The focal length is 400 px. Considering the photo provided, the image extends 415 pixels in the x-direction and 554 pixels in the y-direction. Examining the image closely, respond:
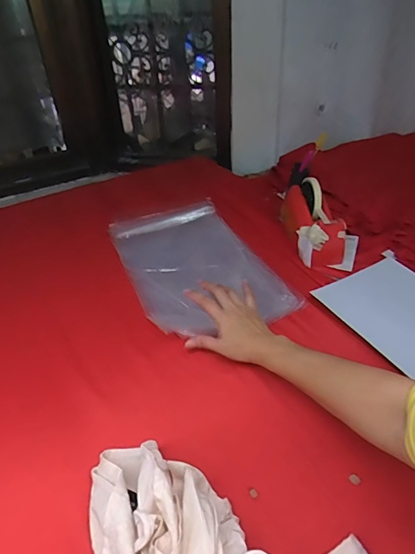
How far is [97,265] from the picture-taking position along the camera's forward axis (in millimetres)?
821

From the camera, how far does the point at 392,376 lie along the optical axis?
44.1cm

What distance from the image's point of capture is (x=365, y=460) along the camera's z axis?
47.8cm

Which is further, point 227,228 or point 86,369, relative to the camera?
point 227,228

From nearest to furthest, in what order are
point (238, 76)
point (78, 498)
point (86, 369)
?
point (78, 498) → point (86, 369) → point (238, 76)

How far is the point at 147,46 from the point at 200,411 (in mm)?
1265

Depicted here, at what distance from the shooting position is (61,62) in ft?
3.801

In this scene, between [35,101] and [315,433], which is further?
[35,101]

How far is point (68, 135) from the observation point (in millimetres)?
1295

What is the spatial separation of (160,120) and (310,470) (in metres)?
1.317

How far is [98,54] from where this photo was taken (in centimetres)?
120.4

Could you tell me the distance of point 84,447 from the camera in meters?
0.522

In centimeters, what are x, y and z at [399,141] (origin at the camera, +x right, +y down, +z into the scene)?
(49.3, -34.7, 102.5)

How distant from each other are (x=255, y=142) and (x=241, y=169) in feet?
0.437

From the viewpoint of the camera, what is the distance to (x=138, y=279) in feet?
2.384

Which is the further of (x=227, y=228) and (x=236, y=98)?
(x=236, y=98)

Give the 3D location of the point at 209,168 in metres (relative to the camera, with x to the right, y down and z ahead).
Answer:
(0.005, -0.302, 1.114)

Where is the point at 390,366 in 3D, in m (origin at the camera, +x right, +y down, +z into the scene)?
(0.267, 0.130, 0.582)

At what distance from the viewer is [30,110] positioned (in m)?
1.264

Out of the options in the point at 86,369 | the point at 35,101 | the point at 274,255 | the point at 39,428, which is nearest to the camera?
the point at 39,428

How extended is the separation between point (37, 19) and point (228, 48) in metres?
0.529

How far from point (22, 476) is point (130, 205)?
675mm

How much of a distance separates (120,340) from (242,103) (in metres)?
0.781
